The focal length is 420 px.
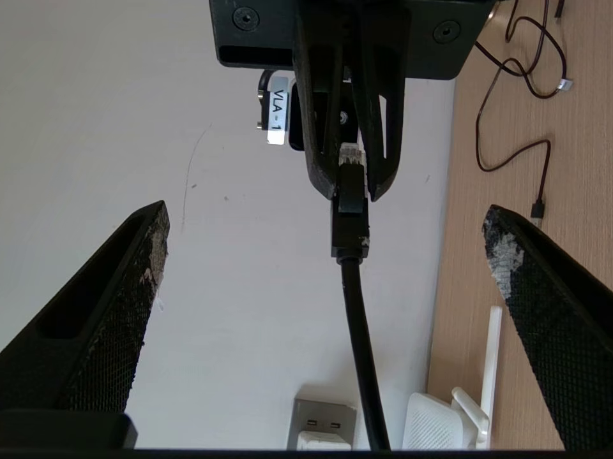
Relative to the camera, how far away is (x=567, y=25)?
46.4 cm

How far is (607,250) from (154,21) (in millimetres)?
616

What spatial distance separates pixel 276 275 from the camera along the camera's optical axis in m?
0.554

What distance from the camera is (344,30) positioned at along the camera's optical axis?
15.0cm

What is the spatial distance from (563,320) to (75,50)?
2.171 ft

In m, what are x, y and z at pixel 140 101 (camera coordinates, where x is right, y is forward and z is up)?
(-0.229, 0.562, 0.176)

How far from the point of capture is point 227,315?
53.4cm

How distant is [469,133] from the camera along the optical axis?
605mm

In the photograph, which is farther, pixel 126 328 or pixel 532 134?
pixel 532 134

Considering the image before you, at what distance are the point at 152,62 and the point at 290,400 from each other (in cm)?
50.0

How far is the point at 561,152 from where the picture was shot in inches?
16.94

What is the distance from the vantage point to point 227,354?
1.724 feet

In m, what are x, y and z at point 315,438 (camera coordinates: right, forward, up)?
(0.010, 0.491, -0.249)

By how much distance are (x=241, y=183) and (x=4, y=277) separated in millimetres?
316

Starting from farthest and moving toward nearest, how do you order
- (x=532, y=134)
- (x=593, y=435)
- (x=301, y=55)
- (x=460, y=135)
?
1. (x=460, y=135)
2. (x=532, y=134)
3. (x=301, y=55)
4. (x=593, y=435)

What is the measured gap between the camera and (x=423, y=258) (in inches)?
23.81

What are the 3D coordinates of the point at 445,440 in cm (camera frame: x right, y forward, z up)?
(15.3, 46.0, -23.4)

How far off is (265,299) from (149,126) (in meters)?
0.283

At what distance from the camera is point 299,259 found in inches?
22.21

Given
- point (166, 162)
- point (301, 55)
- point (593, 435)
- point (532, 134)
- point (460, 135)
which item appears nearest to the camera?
point (593, 435)

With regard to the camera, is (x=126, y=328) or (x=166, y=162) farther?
(x=166, y=162)

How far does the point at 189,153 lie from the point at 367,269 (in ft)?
0.962

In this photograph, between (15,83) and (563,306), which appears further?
(15,83)
